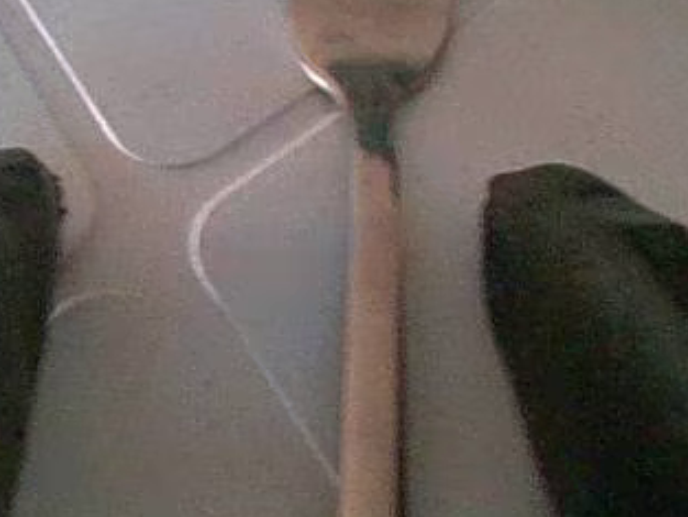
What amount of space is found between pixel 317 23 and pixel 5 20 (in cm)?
4.4

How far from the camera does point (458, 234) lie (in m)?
0.105

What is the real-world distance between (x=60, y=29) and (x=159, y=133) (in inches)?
0.94

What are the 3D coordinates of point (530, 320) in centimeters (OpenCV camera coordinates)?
(1.8, 0.6, 9.4)

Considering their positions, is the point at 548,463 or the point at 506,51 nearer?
the point at 548,463

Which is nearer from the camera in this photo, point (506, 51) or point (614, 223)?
point (614, 223)

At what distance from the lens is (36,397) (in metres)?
0.091

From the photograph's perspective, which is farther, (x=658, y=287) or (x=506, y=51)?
(x=506, y=51)

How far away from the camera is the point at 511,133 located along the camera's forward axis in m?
0.113

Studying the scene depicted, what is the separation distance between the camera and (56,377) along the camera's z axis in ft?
0.303

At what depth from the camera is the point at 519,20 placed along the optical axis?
0.123 metres

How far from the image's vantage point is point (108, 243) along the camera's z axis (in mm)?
101

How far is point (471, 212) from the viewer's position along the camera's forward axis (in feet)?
0.349

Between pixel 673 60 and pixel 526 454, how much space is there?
0.194ft

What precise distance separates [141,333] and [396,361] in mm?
27

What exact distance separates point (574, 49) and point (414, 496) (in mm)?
64

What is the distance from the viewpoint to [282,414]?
9.2 centimetres

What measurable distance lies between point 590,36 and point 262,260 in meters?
0.056

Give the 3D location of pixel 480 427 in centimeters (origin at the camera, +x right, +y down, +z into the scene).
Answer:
(1.3, 1.6, 9.3)

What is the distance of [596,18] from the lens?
0.410 feet

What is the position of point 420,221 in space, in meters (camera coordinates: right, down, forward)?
(0.009, -0.004, 0.105)
